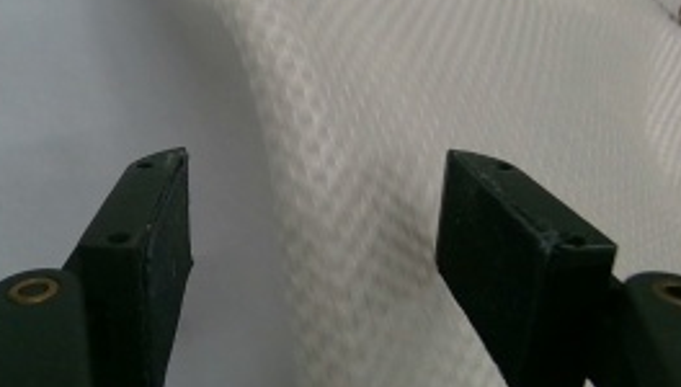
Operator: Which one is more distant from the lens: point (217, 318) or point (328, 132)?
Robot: Point (217, 318)
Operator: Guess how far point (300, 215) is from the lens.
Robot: 9.9 cm
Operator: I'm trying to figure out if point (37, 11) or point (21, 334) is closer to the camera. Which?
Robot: Point (21, 334)
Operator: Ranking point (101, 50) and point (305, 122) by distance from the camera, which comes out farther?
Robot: Point (101, 50)
